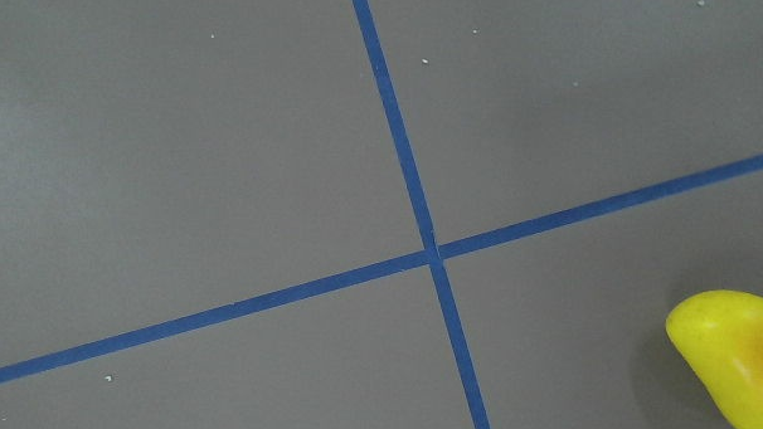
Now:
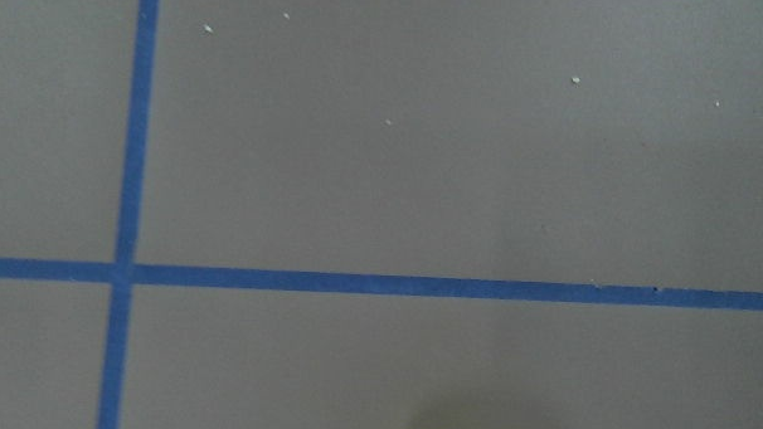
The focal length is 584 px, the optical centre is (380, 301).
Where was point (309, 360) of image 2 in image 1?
[581, 273]
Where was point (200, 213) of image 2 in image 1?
[470, 195]
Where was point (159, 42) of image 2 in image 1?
[397, 84]
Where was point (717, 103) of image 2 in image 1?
out of view
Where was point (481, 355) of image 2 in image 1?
[701, 230]
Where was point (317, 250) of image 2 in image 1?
[560, 194]
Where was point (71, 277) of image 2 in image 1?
[399, 269]
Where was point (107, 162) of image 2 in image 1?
[394, 182]
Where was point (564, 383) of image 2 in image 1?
out of view
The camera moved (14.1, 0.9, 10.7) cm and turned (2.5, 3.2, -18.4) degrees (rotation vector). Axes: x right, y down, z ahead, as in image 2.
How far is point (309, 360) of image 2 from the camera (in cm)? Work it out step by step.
Match in image 1: (581, 273)
Lens distortion: small
Without the rotation = (581, 273) rotated by (-2.5, -3.2, 18.4) degrees = (540, 357)
Shift in x = 540 − 309 = 231 px
Pixels from centre = 540 − 380 = 160 px
Depth = (focal length × move right − pixels from centre × move ahead) / shift = (584 × 14.1 − 160 × 10.7) / 231 = (8234.4 − 1712) / 231 = 6522.4 / 231 = 28.2 cm
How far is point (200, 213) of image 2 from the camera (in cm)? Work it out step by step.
Match in image 1: (470, 195)
Lens distortion: small
Without the rotation = (470, 195) rotated by (-2.5, -3.2, 18.4) degrees = (461, 250)
Shift in x = 461 − 200 = 261 px
Pixels from centre = 461 − 380 = 81 px
Depth = (focal length × move right − pixels from centre × move ahead) / shift = (584 × 14.1 − 81 × 10.7) / 261 = (8234.4 − 866.7) / 261 = 7367.7 / 261 = 28.2 cm
